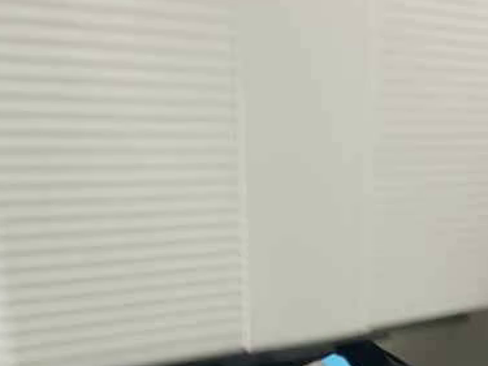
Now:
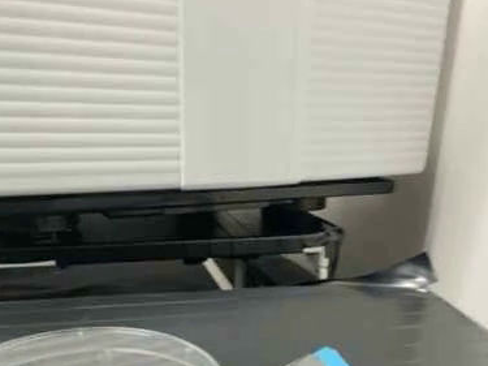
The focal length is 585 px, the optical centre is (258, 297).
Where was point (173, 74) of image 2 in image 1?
[235, 240]
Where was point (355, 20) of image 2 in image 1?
[419, 165]
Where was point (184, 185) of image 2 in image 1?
[249, 348]
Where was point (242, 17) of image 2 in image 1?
[304, 178]
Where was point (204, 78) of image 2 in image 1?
[267, 240]
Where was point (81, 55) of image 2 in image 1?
[143, 233]
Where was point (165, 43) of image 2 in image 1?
[227, 212]
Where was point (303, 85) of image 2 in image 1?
[368, 234]
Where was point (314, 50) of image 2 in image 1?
[378, 199]
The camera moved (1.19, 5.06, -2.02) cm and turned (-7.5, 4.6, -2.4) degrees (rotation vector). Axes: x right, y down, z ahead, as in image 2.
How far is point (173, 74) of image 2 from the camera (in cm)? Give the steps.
Same point in image 1: (235, 240)
Lens distortion: small
Corrected for the turn = (235, 240) rotated by (7.5, -4.6, 2.4) degrees = (191, 159)
Shift in y = 159 − 74 = 85 px
Pixels from centre = 159 − 297 = -138 px
Depth = (focal length × move down − pixels from centre × move ahead) / shift = (585 × 5.06 − (-138) × (-2.02)) / 85 = (2960.1 − 278.76) / 85 = 2681.34 / 85 = 31.5 cm
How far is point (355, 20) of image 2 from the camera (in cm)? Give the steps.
Same point in image 1: (419, 165)
Lens distortion: small
Corrected for the turn = (419, 165) rotated by (7.5, -4.6, 2.4) degrees = (382, 91)
Shift in y = 91 − 20 = 71 px
Pixels from centre = 91 − 297 = -206 px
Depth = (focal length × move down − pixels from centre × move ahead) / shift = (585 × 5.06 − (-206) × (-2.02)) / 71 = (2960.1 − 416.12) / 71 = 2543.98 / 71 = 35.8 cm
